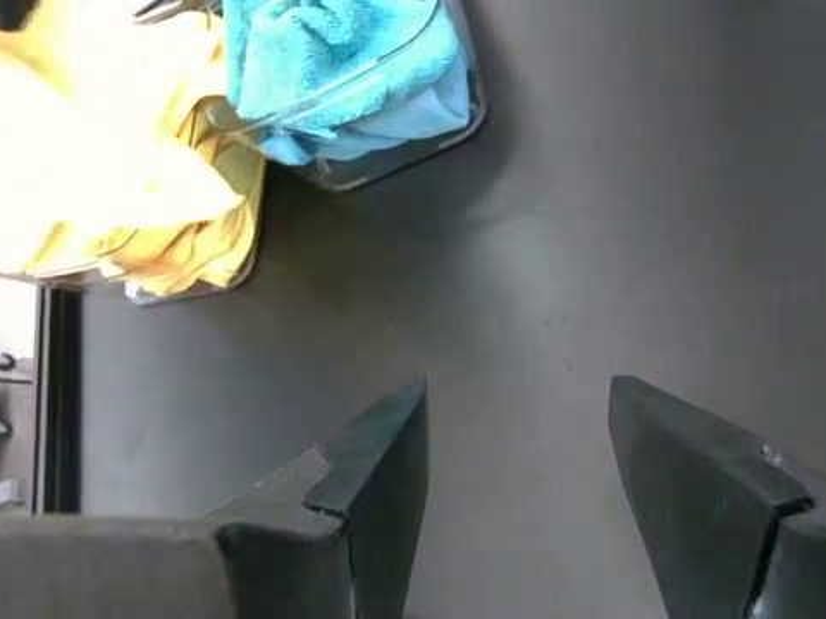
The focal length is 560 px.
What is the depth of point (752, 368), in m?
0.288
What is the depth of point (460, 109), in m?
0.366
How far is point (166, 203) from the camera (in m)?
0.349
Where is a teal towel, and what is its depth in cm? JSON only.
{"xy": [307, 45], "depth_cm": 31.4}
